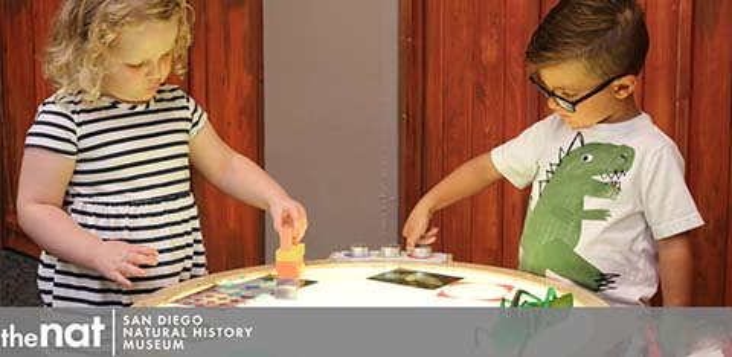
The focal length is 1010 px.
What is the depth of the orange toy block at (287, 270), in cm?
118.1
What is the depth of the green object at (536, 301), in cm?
105.5
